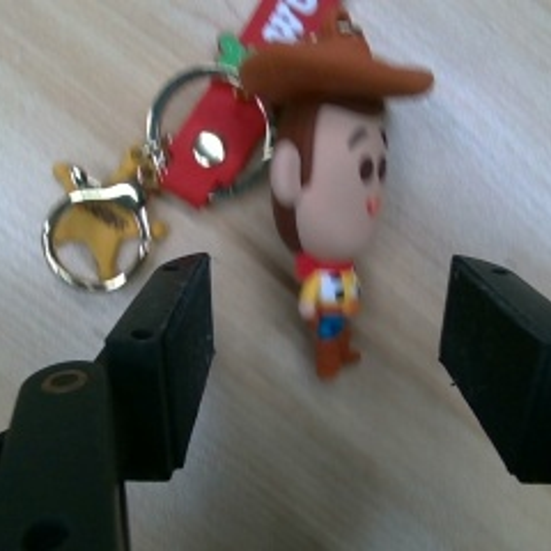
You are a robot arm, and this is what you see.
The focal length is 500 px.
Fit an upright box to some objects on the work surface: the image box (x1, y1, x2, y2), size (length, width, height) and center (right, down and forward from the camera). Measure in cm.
cowboy doll keychain: [239, 9, 434, 379], [8.1, 3.4, 2.8], [1.6, -1.9, 11.0] cm

